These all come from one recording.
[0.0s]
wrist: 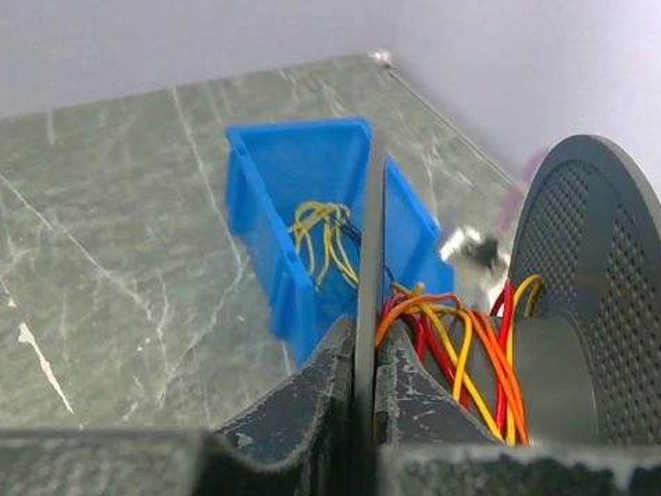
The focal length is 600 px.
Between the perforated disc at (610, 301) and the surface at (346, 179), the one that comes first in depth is the perforated disc at (610, 301).
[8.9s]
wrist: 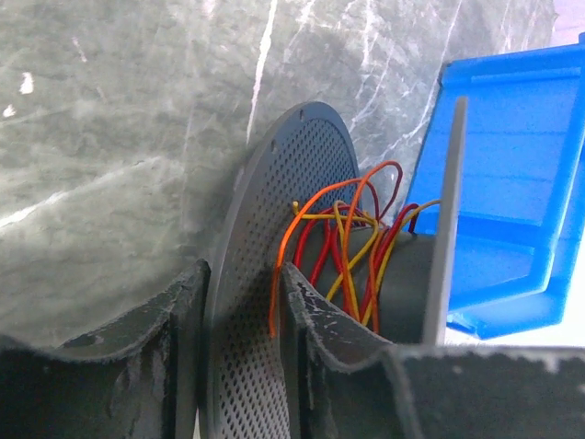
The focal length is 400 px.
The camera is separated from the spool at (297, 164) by 20 cm.
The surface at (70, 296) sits 14 cm from the camera.
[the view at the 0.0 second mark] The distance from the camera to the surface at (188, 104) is 79 cm.
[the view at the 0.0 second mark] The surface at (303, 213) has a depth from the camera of 69 cm.
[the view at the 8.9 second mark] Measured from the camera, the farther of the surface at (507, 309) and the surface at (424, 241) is the surface at (507, 309).
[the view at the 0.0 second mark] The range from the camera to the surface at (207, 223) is 66 cm.
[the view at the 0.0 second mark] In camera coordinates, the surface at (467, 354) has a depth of 16 cm.
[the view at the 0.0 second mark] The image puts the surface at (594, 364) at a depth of 15 cm.
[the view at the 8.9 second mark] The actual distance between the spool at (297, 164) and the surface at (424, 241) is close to 7 cm.
